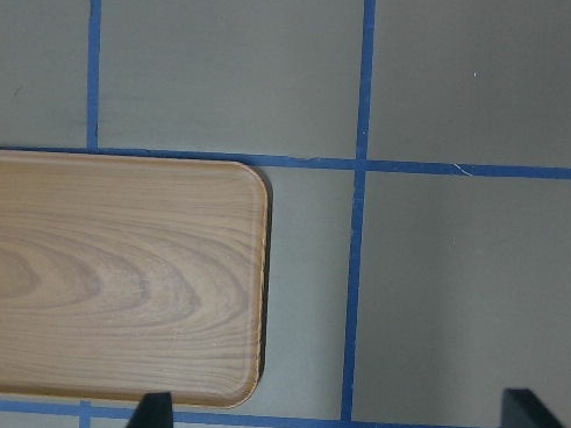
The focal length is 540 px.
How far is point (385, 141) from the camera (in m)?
0.486
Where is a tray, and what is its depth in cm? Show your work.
Position in the image: (92, 275)
Opposite edges: (87, 397), (100, 156)
Size in the image = √((100 - 87)² + (397 - 156)²) = 241 px
Actual size ≈ 22.5 cm
Depth = focal length · actual size / size in the image = 540 · 22.5 / 241 = 50.4 cm
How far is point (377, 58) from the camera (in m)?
0.482
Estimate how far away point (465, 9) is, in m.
0.478
